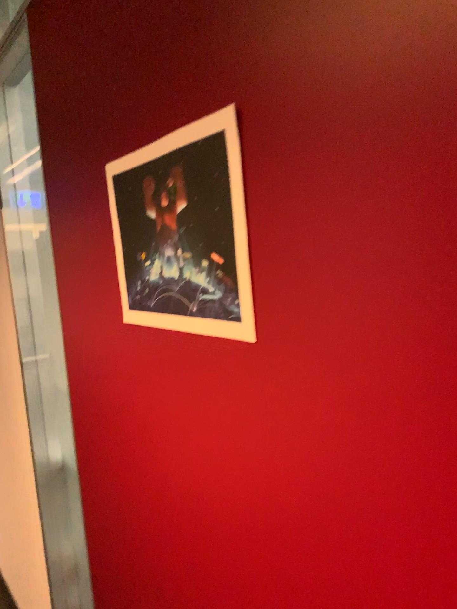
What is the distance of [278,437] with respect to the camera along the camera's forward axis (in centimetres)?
60

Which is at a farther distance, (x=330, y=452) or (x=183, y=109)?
(x=183, y=109)

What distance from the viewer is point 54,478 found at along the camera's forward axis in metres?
1.70

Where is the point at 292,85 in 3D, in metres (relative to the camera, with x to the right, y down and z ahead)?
(0.07, -0.22, 0.51)

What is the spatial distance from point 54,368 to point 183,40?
123 cm

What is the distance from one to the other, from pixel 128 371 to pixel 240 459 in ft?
1.12

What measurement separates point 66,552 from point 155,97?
1599mm

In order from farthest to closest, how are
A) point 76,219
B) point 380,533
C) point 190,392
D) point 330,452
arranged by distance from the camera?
point 76,219, point 190,392, point 330,452, point 380,533

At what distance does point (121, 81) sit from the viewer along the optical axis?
817 mm

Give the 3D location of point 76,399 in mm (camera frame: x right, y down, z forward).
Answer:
(-356, 240, 1191)

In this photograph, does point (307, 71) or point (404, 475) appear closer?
point (404, 475)

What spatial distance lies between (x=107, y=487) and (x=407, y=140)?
97 cm

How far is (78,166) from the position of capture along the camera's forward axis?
1.02 m

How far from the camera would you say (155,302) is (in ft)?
2.66

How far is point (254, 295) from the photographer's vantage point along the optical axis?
60 centimetres

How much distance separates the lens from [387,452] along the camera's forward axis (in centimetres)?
47

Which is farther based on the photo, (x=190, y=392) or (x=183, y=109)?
(x=190, y=392)

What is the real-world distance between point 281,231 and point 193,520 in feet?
1.67

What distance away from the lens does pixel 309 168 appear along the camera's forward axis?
0.51m

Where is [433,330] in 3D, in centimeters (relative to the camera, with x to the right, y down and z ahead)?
(17, 3, 42)

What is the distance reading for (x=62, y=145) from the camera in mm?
1083

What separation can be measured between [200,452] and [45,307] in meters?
1.02

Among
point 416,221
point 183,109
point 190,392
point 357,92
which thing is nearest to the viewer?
point 416,221
